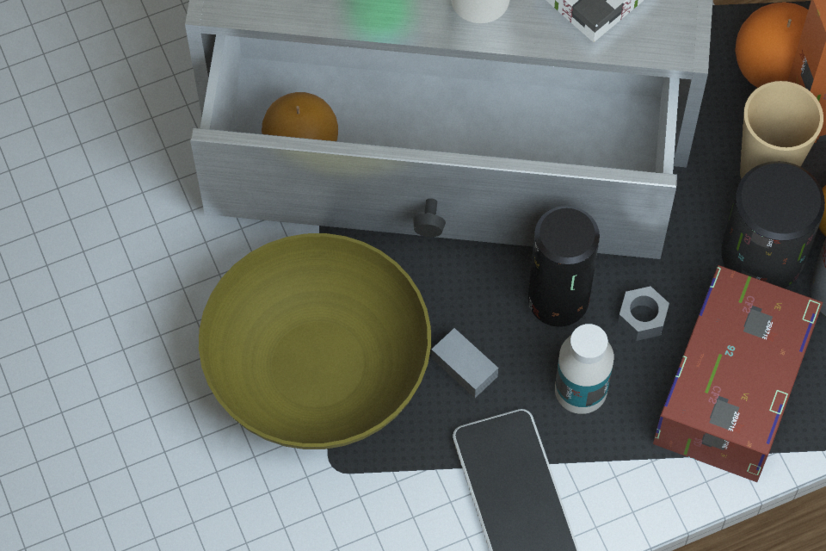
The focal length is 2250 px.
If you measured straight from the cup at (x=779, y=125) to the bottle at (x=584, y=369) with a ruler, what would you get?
0.31 m.
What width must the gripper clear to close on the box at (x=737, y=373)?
0.09 m.
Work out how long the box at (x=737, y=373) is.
0.16 m.
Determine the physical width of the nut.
0.04 m.
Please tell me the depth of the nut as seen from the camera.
1.94 m.
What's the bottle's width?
0.04 m.
